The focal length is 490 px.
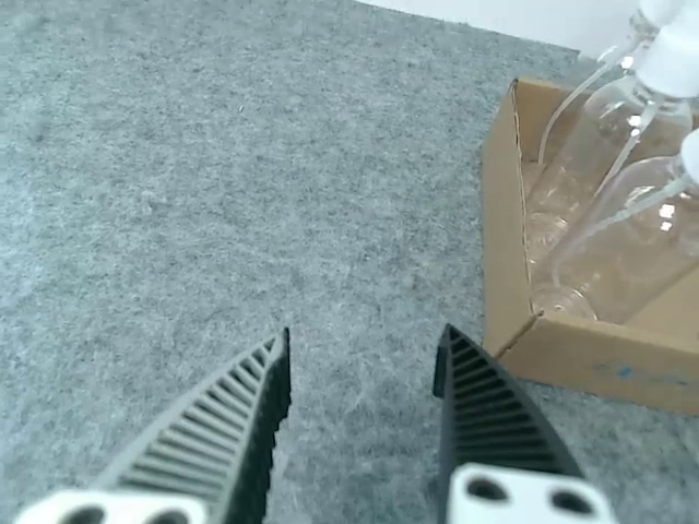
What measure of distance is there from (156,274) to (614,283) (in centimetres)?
18.9

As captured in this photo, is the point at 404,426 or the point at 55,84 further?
the point at 55,84

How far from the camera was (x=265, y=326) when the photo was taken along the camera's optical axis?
20.4 centimetres

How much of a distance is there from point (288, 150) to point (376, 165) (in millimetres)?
46

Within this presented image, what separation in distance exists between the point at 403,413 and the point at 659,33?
0.172 m

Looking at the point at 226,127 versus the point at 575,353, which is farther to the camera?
the point at 226,127

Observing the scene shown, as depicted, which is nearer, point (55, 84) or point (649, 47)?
point (649, 47)

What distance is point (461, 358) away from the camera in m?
0.118

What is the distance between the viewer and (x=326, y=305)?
0.690 ft

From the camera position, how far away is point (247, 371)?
0.111m

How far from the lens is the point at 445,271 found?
0.732 ft

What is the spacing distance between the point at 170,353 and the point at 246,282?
4.2 centimetres

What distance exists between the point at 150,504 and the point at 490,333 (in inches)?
6.25

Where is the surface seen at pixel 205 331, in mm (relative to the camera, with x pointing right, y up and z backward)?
(-59, -27, -202)

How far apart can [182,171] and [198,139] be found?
0.075ft

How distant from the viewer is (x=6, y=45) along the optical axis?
0.289 metres

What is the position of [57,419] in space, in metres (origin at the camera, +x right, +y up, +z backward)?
(-0.107, -0.057, -0.181)

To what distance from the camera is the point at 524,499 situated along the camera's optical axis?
7.2cm

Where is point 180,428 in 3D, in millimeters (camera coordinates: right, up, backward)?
(-31, -30, -92)

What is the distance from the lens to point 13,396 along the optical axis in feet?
0.606

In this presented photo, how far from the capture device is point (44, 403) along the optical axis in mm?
184
